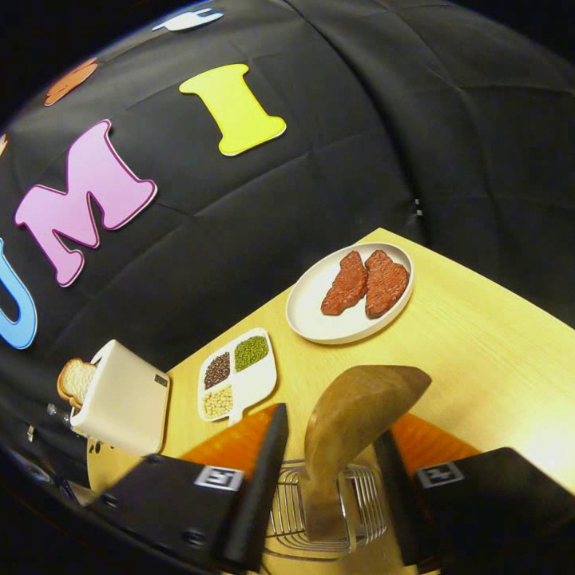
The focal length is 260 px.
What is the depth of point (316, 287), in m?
0.424
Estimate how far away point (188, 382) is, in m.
0.416
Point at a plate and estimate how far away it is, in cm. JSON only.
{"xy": [315, 282], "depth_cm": 43.3}
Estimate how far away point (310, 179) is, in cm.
55.0
